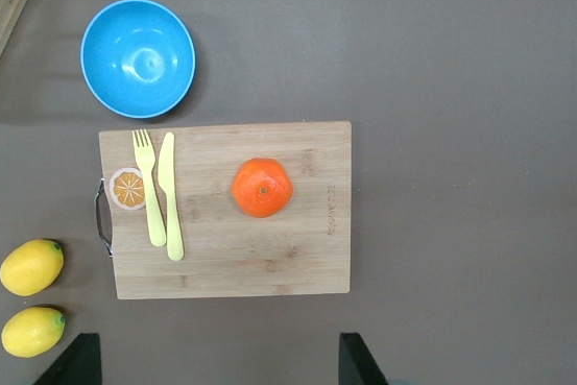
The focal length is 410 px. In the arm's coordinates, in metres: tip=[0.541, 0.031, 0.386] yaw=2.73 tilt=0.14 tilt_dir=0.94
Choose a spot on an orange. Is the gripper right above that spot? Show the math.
Orange: at (262, 189)
Spot straight below the gripper: (245, 180)
Offset right in the image: about 0.020 m
Offset up in the image: about -0.010 m
Image right, in the arm's axes = (cos(yaw), sin(yaw)) = (cos(2.73), sin(2.73)) = (-0.916, 0.400)
Image up, in the arm's axes = (-sin(yaw), cos(yaw)) = (-0.400, -0.916)
Move = offset right * image right + offset up * image up = 0.020 * (-0.916, 0.400) + (-0.010) * (-0.400, -0.916) = (-0.014, 0.017) m
Target = tip + move = (0.541, 0.031) + (-0.014, 0.017) = (0.527, 0.048) m
Length of the move = sqrt((-0.014)^2 + 0.017^2) = 0.022 m
Lined up (within 0.02 m)? 0.022 >= 0.02, so no
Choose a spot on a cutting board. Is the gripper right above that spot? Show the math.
Cutting board: at (292, 251)
Spot straight below the gripper: (245, 180)
Offset right in the image: about 0.060 m
Offset up in the image: about -0.111 m
Image right, in the arm's axes = (cos(yaw), sin(yaw)) = (cos(2.73), sin(2.73)) = (-0.916, 0.400)
Image up, in the arm's axes = (-sin(yaw), cos(yaw)) = (-0.400, -0.916)
Move = offset right * image right + offset up * image up = 0.060 * (-0.916, 0.400) + (-0.111) * (-0.400, -0.916) = (-0.011, 0.126) m
Target = tip + move = (0.541, 0.031) + (-0.011, 0.126) = (0.530, 0.157) m
Length of the move = sqrt((-0.011)^2 + 0.126^2) = 0.126 m
Lined up (within 0.02 m)? 0.126 >= 0.02, so no
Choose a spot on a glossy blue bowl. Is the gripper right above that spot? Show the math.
Glossy blue bowl: at (137, 48)
Spot straight below the gripper: (245, 180)
Offset right in the image: about -0.134 m
Offset up in the image: about 0.160 m
Image right, in the arm's axes = (cos(yaw), sin(yaw)) = (cos(2.73), sin(2.73)) = (-0.916, 0.400)
Image up, in the arm's axes = (-sin(yaw), cos(yaw)) = (-0.400, -0.916)
Move = offset right * image right + offset up * image up = -0.134 * (-0.916, 0.400) + 0.160 * (-0.400, -0.916) = (0.059, -0.200) m
Target = tip + move = (0.541, 0.031) + (0.059, -0.200) = (0.600, -0.169) m
Length of the move = sqrt(0.059^2 + (-0.200)^2) = 0.209 m
Lined up (within 0.02 m)? 0.209 >= 0.02, so no
